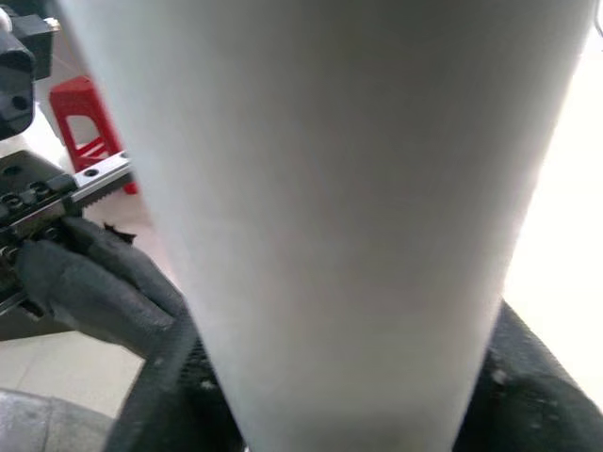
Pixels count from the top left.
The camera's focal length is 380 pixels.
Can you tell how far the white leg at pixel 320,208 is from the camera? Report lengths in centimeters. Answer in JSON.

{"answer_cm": 4.7}

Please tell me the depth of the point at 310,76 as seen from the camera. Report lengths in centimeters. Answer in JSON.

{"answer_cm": 4.0}

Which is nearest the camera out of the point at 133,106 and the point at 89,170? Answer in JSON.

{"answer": "point at 133,106"}

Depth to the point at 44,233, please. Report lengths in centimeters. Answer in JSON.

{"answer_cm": 14.6}

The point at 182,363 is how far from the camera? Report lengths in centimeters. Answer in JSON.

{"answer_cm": 6.2}

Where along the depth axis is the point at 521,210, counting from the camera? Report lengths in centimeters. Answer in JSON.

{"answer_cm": 5.2}

